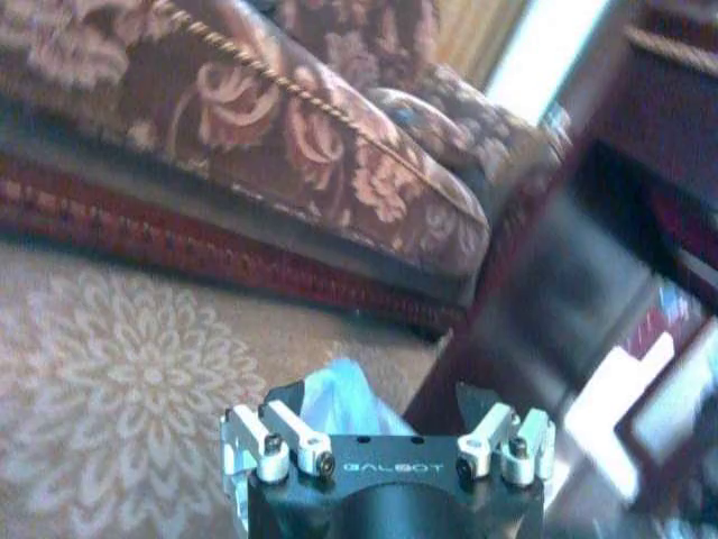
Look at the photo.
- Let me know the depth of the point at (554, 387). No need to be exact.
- 130 centimeters
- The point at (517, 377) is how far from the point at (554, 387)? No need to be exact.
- 37 centimeters
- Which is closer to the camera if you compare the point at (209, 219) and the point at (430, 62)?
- The point at (209, 219)
